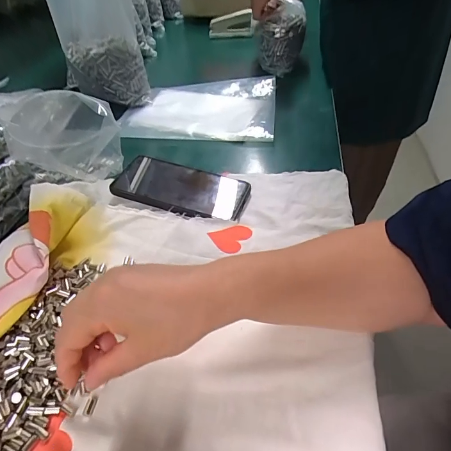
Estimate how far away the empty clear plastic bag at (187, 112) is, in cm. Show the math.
Edges: (119, 119), (274, 118)
True size ≈ 26.5 cm
Apparent size = √((274 − 119)² + (119 − 118)²) = 155 px
Focal length ≈ 360 px
Distance from the camera = focal length × true size ÷ apparent size = 360 × 26.5 ÷ 155 = 61.5 cm
